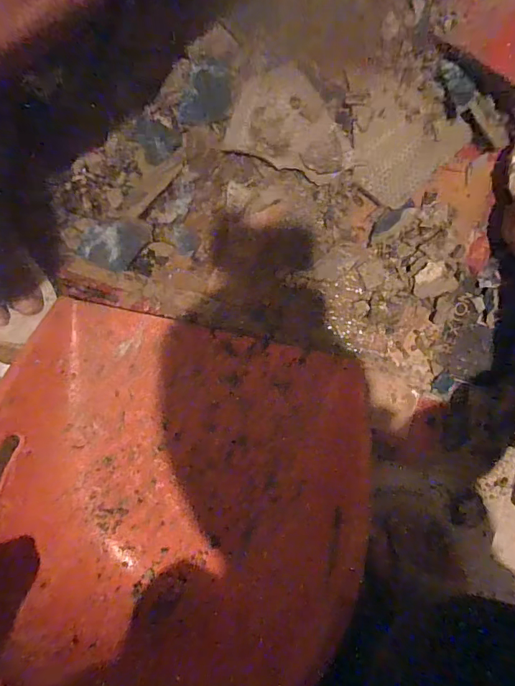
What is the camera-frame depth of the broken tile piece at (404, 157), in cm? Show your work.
Edge pixels: (355, 141), (470, 141)
Real size across the line of sight ≈ 13.7 cm
Size in the image = 470 − 355 = 115 px
Focal length ≈ 430 px
Distance from the camera = focal length × real size / size in the image = 430 × 13.7 / 115 = 51.2 cm
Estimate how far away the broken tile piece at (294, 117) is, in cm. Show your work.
Edge pixels: (233, 105), (352, 147)
Real size across the line of sight ≈ 14.3 cm
Size in the image = √((352 − 233)² + (147 − 105)²) = 126 px
Distance from the camera = focal length × real size / size in the image = 430 × 14.3 / 126 = 48.8 cm
